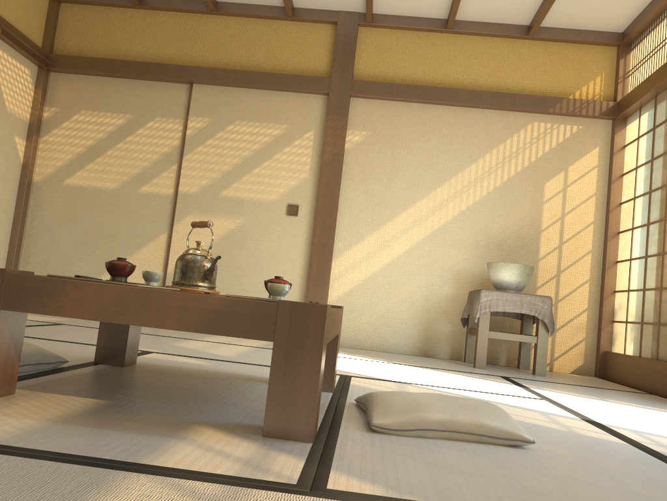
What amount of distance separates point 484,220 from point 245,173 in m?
2.16

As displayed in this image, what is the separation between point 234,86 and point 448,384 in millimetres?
3474

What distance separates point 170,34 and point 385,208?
2.58 meters

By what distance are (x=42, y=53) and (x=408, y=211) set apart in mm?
3628

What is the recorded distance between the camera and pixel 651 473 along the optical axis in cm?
154

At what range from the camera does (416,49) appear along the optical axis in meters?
5.23

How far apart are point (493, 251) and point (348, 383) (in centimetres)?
278

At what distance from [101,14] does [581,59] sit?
14.5 feet

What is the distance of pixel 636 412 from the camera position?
9.13 ft

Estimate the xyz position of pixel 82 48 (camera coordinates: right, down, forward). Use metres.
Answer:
(-2.36, -1.89, 5.42)

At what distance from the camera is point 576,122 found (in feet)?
16.7

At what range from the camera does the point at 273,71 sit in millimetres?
5295

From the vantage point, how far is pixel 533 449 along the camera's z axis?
168 cm

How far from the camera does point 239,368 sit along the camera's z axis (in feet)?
9.08

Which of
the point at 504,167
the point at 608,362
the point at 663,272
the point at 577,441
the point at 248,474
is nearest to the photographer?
the point at 248,474

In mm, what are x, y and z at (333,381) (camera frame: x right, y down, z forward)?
(1, 529, 2330)

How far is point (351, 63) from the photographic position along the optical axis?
5179 millimetres

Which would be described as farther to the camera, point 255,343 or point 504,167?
point 504,167

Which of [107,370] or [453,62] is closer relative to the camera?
[107,370]

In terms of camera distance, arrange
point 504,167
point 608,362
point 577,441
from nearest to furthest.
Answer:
point 577,441
point 608,362
point 504,167

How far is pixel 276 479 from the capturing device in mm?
1137

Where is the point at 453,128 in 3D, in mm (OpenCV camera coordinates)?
(1070, -1088, 5145)

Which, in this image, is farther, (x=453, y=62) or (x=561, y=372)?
(x=453, y=62)
